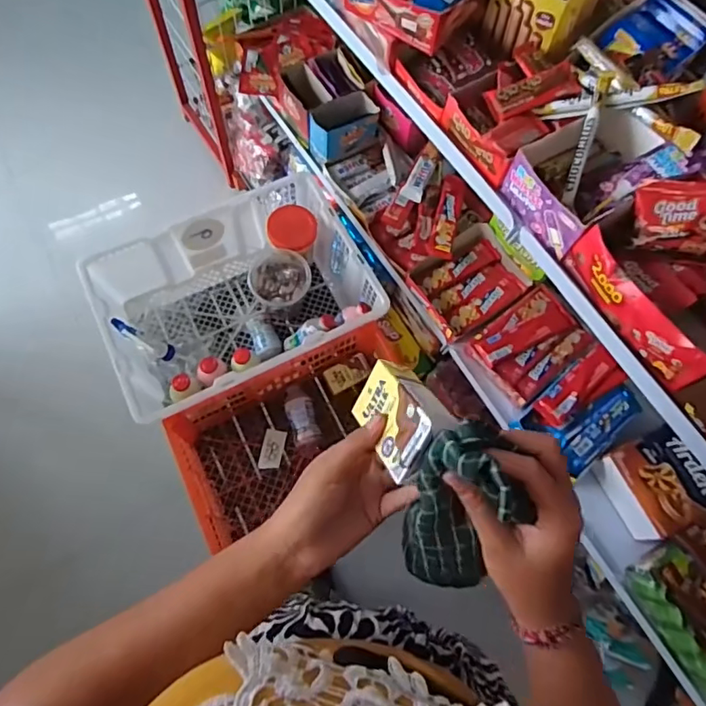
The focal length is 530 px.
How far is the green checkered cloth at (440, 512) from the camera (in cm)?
35.6
